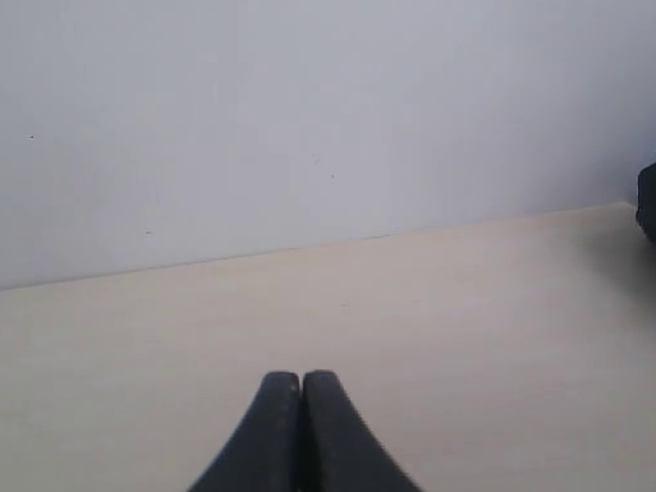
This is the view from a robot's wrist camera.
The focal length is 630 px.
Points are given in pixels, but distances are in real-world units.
Question: Straight-line distance, pixel (267,275) to pixel (9,194)?
Answer: 28.4cm.

Question: Quick one: depth of pixel (558,91)?
Answer: 68.6cm.

Question: How far from pixel (530,119) is pixel (187,178)?
Answer: 37.5cm.

Question: What is the distance between the camera and pixel (9,194)?
Answer: 64.9cm.

Question: Say the depth of pixel (530,119).
Answer: 69.6cm.

Question: Would pixel (187,178) be more than 39cm from the camera in this shot?
Answer: Yes.

